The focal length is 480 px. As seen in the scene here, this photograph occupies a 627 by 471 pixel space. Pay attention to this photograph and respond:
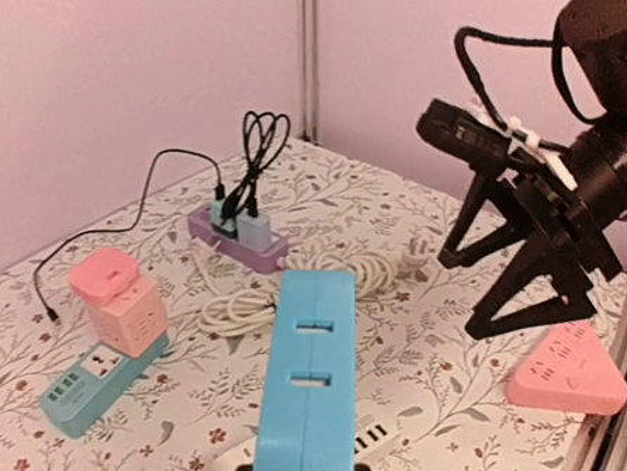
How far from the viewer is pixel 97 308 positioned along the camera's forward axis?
0.422m

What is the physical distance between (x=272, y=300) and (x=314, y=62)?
1.828ft

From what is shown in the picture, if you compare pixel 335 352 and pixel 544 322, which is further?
pixel 544 322

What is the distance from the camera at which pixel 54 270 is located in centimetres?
60.4

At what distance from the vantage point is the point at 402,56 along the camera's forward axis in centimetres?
79.4

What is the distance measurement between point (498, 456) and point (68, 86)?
0.682 metres

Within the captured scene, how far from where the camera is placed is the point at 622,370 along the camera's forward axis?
1.533 feet

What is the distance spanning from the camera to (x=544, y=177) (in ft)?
0.845

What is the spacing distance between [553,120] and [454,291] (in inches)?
12.61

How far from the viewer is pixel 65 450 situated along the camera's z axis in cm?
38.4

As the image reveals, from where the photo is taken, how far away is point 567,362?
445mm

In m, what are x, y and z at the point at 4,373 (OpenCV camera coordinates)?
(-0.351, 0.157, 0.453)

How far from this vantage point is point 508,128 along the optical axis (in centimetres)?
24.6

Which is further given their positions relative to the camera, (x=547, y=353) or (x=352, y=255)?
(x=352, y=255)

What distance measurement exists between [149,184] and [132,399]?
0.418 m

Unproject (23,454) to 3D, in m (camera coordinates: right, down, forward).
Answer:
(-0.280, 0.213, 0.373)

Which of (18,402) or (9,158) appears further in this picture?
(9,158)

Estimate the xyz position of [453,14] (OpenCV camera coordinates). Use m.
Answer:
(0.226, -0.354, 0.694)

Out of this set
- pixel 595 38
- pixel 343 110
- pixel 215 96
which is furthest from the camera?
pixel 343 110

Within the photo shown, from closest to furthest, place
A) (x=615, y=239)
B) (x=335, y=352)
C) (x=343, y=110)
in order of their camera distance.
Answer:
(x=335, y=352)
(x=615, y=239)
(x=343, y=110)

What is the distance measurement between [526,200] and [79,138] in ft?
1.981

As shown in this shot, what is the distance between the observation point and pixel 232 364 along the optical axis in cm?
48.6

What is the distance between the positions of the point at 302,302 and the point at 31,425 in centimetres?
45.1
